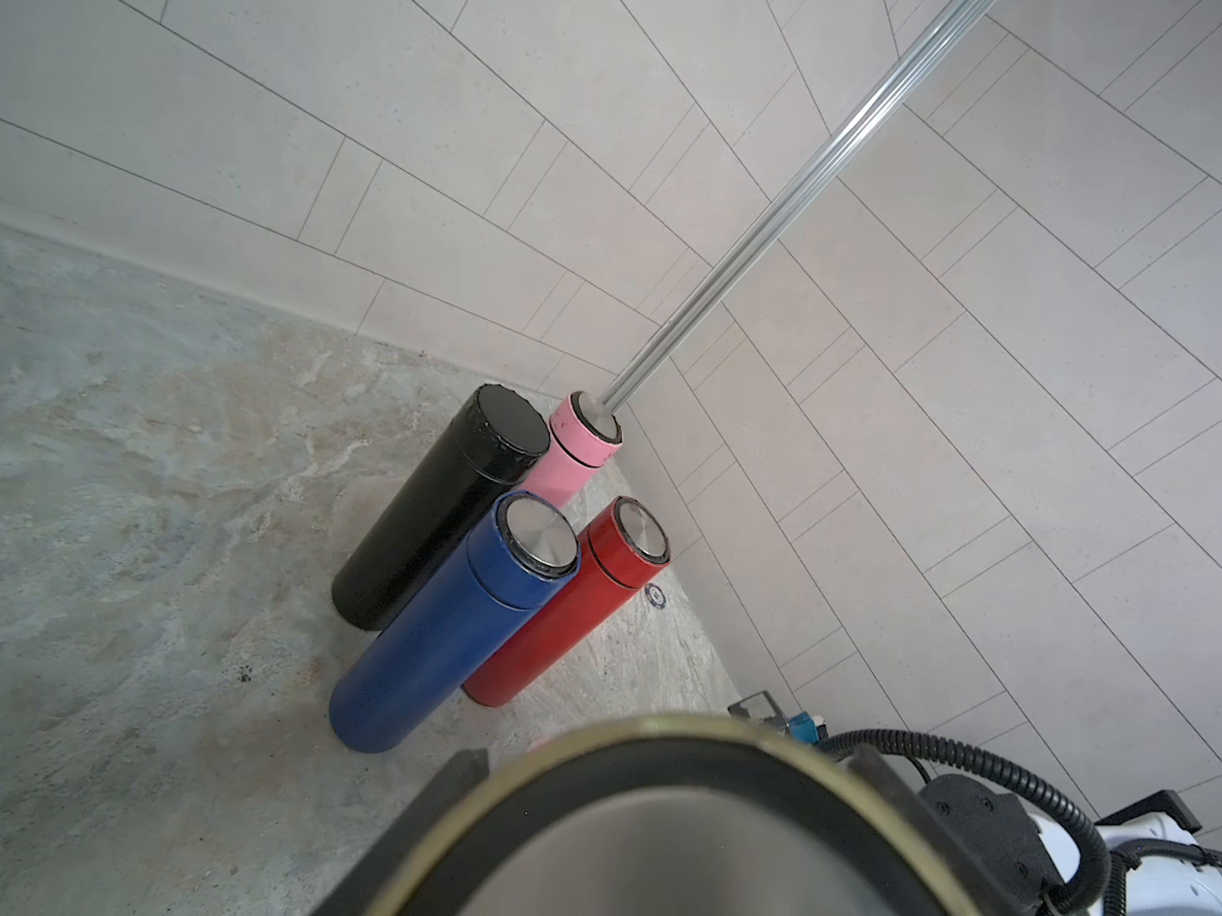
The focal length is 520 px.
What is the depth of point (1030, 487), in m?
0.657
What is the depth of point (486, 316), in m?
0.744
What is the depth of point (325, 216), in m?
0.554
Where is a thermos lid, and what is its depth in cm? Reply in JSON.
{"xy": [507, 437], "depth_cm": 34.6}
